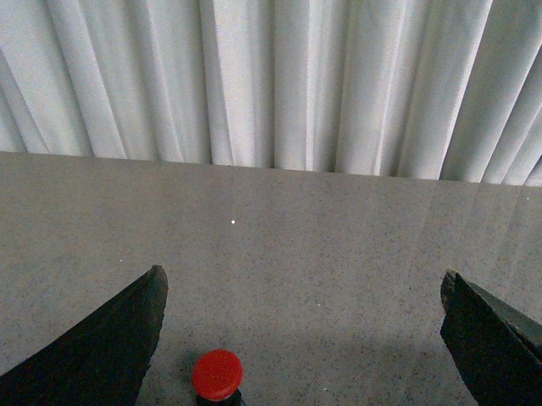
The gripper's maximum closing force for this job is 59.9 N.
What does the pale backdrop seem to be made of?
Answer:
It seems to be made of fabric.
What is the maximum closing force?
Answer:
The maximum closing force is 59.9 N.
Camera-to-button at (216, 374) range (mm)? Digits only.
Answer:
247
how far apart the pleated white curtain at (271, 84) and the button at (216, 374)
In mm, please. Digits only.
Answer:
524
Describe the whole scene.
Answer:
A flat grey-brown surface stretches back to a pale, pleated curtain. Two dark gripper fingers reach in from the lower left and lower right. Near the bottom edge, between them, is an object with a round red top and a black lower part.
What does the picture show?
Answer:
It shows a small red-topped black object between two dark gripper fingers, on a grey-brown surface in front of a pale curtain.
